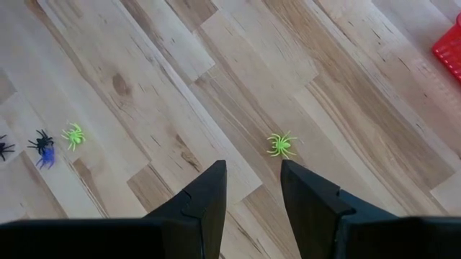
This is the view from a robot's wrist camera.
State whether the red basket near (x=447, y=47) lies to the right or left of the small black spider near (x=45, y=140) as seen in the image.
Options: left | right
right
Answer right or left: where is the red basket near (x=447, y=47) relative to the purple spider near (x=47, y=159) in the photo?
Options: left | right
right
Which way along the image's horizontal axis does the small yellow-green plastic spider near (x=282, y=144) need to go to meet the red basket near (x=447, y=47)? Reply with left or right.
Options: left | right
right
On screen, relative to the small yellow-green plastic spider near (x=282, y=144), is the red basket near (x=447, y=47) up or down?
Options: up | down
up
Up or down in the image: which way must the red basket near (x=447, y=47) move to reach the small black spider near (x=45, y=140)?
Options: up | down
down
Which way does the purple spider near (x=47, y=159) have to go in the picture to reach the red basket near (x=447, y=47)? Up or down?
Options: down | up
up
